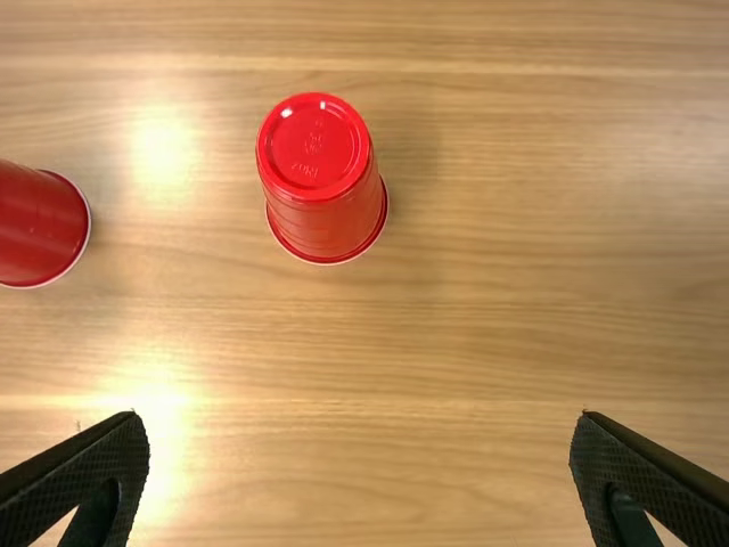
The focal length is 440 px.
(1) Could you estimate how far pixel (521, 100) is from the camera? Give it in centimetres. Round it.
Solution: 36 cm
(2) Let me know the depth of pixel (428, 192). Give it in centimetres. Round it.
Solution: 35 cm
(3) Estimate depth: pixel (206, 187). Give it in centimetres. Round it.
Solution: 35 cm
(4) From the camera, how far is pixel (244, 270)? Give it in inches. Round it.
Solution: 14 in
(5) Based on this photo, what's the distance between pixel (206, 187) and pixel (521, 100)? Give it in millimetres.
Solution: 265 mm
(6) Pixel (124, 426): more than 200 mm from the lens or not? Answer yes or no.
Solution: no
